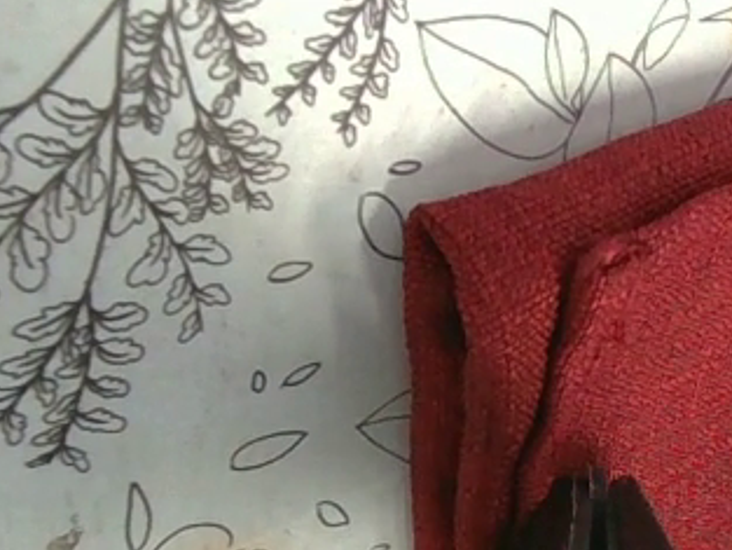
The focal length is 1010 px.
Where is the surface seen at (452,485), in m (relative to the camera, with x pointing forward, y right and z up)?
(0.127, 0.011, -0.027)

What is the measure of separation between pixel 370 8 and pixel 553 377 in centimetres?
4.8

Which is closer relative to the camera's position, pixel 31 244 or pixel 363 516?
pixel 31 244

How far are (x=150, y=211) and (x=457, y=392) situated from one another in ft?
0.139

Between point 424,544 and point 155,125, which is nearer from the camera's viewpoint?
point 155,125

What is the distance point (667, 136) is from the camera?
0.124 metres

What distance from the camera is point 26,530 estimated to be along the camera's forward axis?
10.4 cm

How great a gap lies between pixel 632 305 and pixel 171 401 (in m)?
0.055

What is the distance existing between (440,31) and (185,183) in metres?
0.029

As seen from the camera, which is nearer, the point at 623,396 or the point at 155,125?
the point at 155,125

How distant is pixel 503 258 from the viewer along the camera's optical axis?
11.3 cm

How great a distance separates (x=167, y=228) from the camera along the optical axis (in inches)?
3.91

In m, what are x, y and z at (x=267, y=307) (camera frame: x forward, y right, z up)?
(0.108, -0.009, -0.004)

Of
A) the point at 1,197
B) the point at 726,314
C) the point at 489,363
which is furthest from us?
the point at 726,314

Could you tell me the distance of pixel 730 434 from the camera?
152 mm

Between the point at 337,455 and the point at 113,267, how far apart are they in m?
0.037

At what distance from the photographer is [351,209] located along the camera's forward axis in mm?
109

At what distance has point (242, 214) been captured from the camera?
10.2cm

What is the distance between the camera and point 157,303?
0.334 feet

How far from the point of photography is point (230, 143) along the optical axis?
3.90 inches

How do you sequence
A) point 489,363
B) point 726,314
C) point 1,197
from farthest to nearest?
point 726,314 → point 489,363 → point 1,197

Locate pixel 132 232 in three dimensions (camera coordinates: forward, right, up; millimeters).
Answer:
(98, -20, 4)

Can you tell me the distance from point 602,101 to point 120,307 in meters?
0.059
